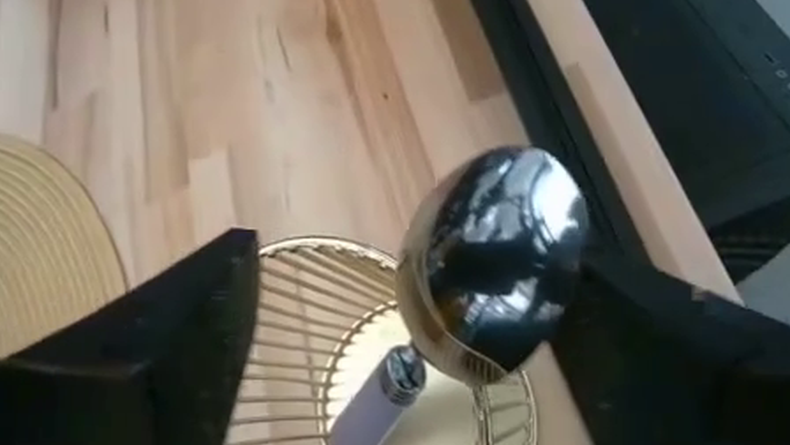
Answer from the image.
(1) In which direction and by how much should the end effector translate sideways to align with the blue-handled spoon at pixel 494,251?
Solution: Right: 1.1 centimeters.
